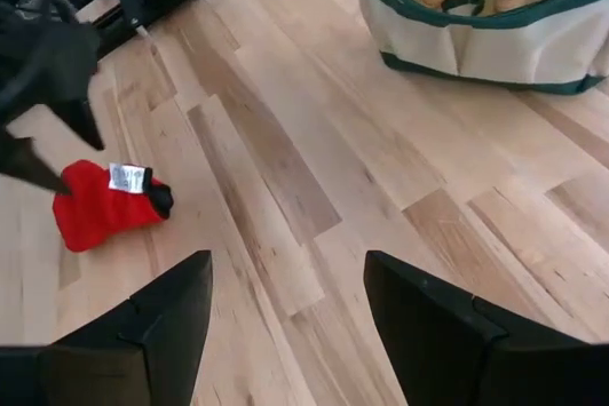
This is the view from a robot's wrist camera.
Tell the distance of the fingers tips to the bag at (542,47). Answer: approx 259 mm
